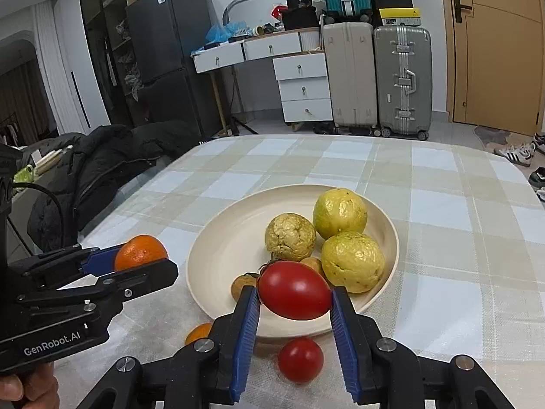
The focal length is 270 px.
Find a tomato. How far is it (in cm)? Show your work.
Pixel: (294, 291)
Opposite edges: (258, 290), (330, 290)
Size in pixels = 330 - 258 = 72 px
Real size ≈ 3.2 cm
Depth = focal length × real size / size in pixels = 270 × 3.2 / 72 = 12.0 cm
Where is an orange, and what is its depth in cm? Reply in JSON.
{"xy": [142, 250], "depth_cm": 15.4}
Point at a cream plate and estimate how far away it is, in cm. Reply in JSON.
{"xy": [227, 250], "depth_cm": 27.7}
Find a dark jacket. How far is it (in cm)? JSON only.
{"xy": [111, 156], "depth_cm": 67.5}
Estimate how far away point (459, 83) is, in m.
1.60
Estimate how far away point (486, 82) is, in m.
1.49
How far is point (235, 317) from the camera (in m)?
0.09
